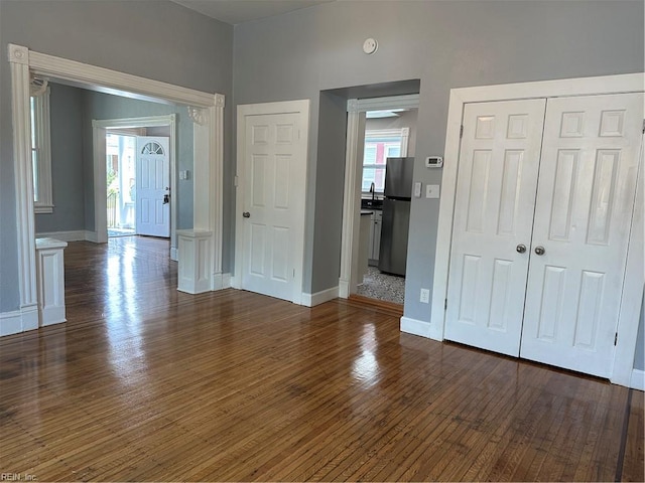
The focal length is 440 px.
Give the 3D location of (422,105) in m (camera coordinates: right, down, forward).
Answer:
(0.83, -1.13, 3.62)

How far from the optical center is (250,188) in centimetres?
486

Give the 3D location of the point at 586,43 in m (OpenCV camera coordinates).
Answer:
(1.77, -1.33, 2.92)

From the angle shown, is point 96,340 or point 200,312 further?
point 200,312

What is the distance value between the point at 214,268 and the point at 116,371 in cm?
219

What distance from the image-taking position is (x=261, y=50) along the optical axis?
4.57 m

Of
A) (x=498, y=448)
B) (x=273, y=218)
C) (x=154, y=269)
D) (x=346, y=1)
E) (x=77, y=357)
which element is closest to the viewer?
(x=498, y=448)

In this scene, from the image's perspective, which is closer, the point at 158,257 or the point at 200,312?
the point at 200,312

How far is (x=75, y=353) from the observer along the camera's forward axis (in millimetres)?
3080

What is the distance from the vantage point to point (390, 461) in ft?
6.68

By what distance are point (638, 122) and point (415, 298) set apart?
203 cm

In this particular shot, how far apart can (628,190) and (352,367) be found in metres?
2.18

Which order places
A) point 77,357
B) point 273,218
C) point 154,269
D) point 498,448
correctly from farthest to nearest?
point 154,269 > point 273,218 > point 77,357 > point 498,448

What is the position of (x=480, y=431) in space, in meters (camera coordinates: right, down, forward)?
(0.84, 1.02, 2.33)

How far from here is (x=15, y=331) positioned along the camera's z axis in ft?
11.0

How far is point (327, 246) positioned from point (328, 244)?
0.03 meters

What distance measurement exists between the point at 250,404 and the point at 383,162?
5750 millimetres

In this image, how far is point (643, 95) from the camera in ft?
9.09

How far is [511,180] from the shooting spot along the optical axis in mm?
3273

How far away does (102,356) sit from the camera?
306cm

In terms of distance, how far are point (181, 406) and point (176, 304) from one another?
207 centimetres

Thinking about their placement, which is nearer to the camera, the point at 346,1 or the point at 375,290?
the point at 346,1

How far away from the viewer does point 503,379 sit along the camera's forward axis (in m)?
2.98
